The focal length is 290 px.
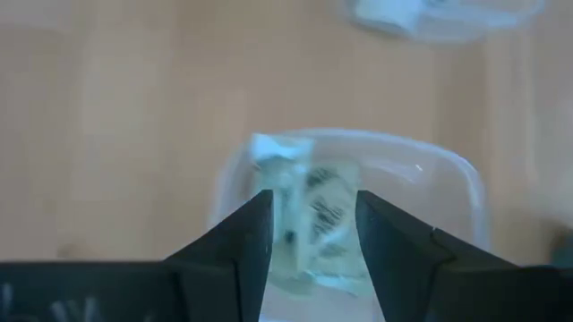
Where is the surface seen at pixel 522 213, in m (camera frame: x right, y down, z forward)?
(0.183, 0.041, 0.225)

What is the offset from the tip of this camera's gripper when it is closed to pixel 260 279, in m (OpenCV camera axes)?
(-0.018, 0.015, -0.027)

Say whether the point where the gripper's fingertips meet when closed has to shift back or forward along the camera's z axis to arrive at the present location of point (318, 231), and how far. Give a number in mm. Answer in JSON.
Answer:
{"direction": "forward", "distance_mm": 54}

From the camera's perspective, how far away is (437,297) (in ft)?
0.195

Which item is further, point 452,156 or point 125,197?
point 452,156

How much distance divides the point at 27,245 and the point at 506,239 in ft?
1.021

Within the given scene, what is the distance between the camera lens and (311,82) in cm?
19.8

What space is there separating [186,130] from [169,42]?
0.185 ft

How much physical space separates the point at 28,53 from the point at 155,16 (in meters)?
0.072

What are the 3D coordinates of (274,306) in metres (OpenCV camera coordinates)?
(-0.008, 0.089, 0.177)

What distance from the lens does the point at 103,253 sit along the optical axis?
160mm

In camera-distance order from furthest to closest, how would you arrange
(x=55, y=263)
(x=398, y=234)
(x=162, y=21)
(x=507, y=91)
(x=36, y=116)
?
(x=507, y=91) → (x=162, y=21) → (x=36, y=116) → (x=398, y=234) → (x=55, y=263)

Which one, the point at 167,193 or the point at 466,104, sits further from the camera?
the point at 466,104

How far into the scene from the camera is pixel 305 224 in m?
0.163

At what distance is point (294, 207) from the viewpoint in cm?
16.4

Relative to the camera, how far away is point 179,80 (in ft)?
0.589

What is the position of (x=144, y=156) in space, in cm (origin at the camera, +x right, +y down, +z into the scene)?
(-8.3, -0.2, 17.0)

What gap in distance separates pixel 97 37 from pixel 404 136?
0.208 meters

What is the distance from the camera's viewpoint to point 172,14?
183 millimetres

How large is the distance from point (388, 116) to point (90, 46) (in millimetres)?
195

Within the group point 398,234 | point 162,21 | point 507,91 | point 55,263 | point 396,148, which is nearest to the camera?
point 55,263

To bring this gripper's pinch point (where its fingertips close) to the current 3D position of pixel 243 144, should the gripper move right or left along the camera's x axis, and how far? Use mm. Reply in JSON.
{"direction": "left", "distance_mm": 38}

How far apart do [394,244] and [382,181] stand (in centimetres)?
13.2

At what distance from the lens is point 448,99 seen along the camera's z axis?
0.221 m

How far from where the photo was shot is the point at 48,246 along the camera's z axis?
155 millimetres

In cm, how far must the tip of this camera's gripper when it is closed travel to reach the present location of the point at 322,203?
6.1

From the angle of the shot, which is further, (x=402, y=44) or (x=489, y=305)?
(x=402, y=44)
